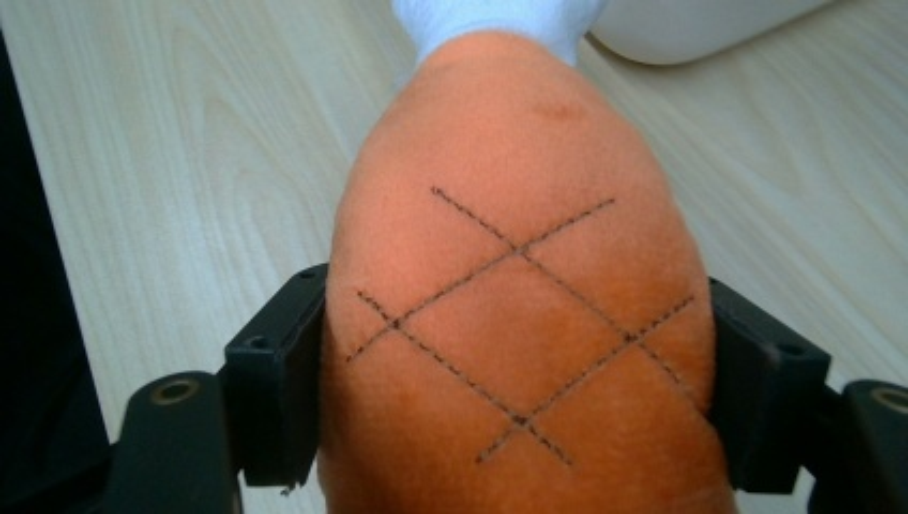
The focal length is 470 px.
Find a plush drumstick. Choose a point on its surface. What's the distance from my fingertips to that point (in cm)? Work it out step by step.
Where the fingertips would meet: pixel (490, 283), depth: about 11.2 cm
Plush drumstick: pixel (519, 360), depth: about 6.5 cm
Ahead = object depth - fingertip depth = 6.5 - 11.2 = -4.7 cm
Right of the fingertips: about 0.0 cm
Down from the fingertips: about 0.8 cm
Total distance = sqrt(ahead^2 + right^2 + down^2) = sqrt((-4.7)^2 + 0.0^2 + 0.8^2) = 4.8 cm
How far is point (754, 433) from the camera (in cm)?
6.7
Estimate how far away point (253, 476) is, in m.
0.070
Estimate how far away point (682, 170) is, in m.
0.166
